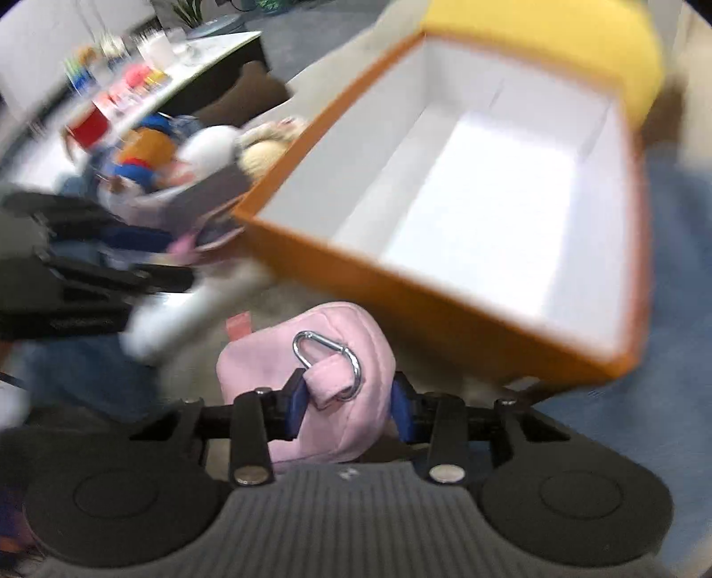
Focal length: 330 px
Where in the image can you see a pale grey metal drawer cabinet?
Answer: Can't see any pale grey metal drawer cabinet
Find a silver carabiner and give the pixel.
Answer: <326, 355>
